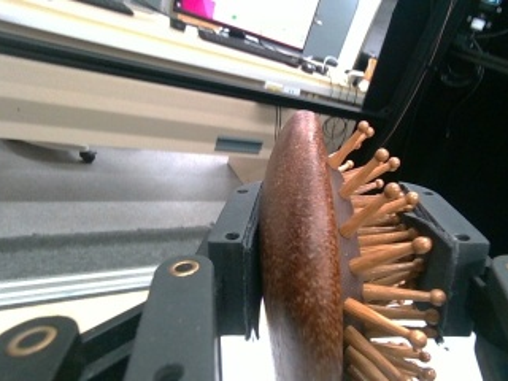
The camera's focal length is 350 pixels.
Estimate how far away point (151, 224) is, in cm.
142.7
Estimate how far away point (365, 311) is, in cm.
8.1
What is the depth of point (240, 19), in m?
1.500
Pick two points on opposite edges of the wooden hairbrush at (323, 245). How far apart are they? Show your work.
True span ≈ 4.3 cm
Endpoints: (261, 246), (430, 244)
Span in pixels = √((430 − 261)² + (246 − 244)²) = 169 px
